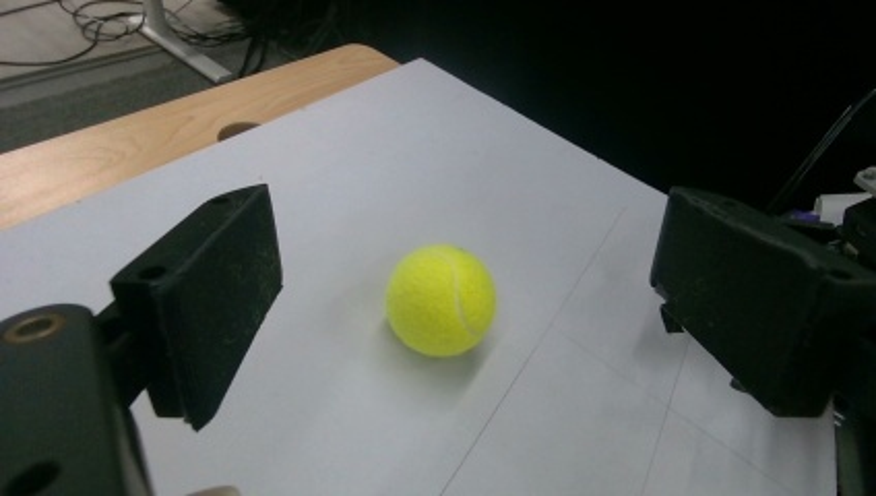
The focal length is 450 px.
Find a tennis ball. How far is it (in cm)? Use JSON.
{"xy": [439, 290], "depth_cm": 24.1}
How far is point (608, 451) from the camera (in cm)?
26.5
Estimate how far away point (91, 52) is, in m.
1.531
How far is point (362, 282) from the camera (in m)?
0.308
